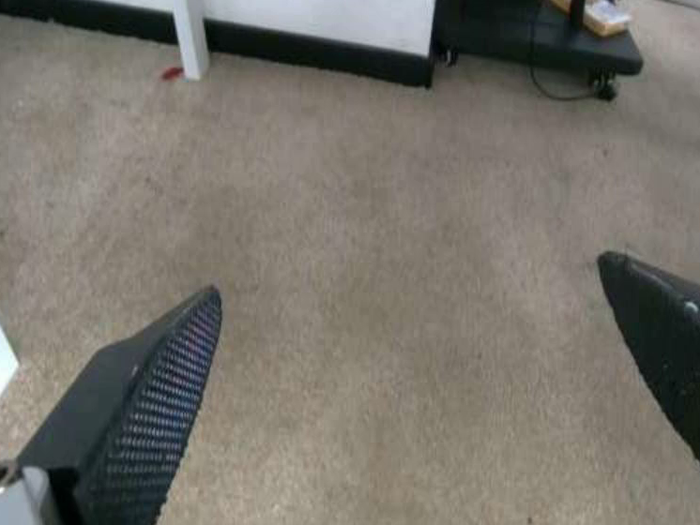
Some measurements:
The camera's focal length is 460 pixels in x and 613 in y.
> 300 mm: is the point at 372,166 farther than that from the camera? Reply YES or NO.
YES
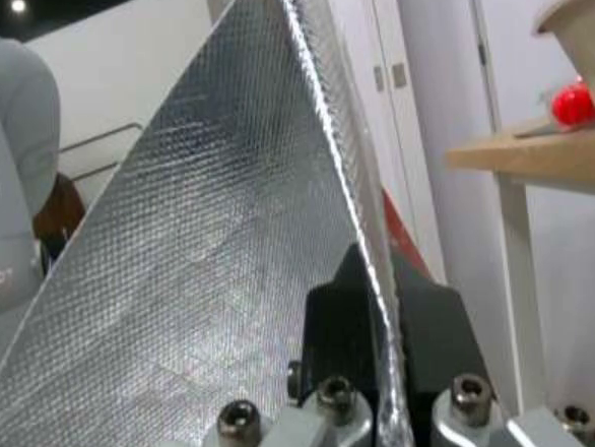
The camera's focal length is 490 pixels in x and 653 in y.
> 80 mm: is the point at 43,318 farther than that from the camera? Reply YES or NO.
YES
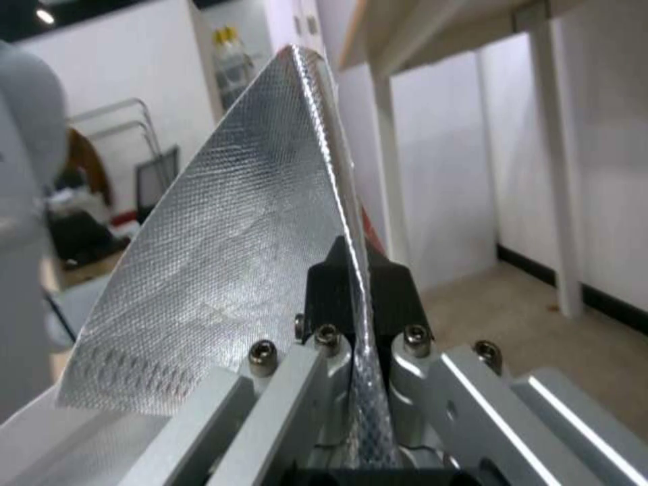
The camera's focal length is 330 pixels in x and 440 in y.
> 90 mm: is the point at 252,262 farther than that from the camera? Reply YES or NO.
YES
